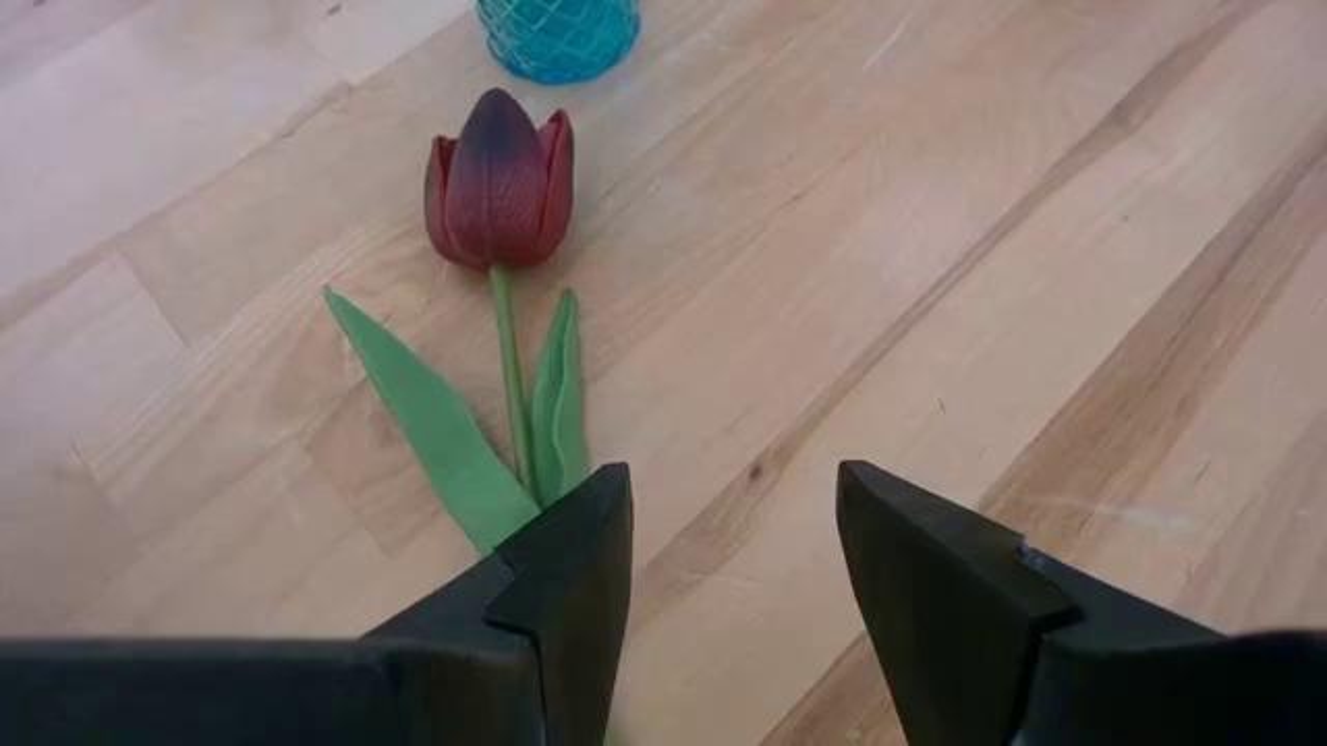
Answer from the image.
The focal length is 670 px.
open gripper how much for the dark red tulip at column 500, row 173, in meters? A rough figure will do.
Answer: 0.04 meters
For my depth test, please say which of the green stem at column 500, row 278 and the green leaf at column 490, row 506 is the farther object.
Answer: the green stem
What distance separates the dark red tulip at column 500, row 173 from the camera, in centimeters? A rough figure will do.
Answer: 17 centimeters
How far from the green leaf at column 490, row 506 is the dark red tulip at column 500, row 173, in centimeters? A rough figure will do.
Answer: 9 centimeters
